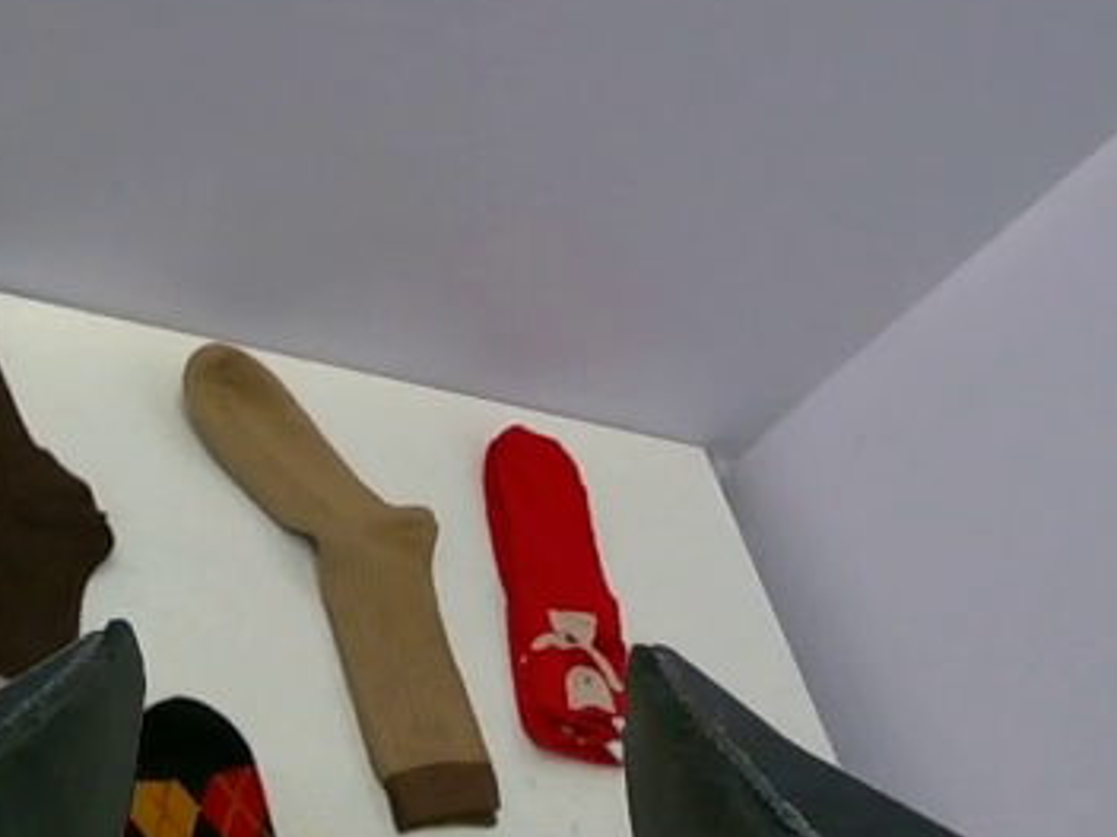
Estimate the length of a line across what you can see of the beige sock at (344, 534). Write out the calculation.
Physical size ~ 30.5 cm
Endpoints: (256, 360), (491, 823)
Apparent size = sqrt((491 - 256)**2 + (823 - 360)**2) = 519 px
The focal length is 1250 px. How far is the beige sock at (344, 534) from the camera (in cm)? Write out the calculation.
Depth = focal length * physical size / apparent size = 1250 * 30.5 / 519 = 73.5 cm
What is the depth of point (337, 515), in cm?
73.8
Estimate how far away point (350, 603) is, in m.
0.709
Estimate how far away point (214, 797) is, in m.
0.589
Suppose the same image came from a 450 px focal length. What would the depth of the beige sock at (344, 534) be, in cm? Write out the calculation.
Depth = focal length * physical size / apparent size = 450 * 30.5 / 519 = 26.4 cm
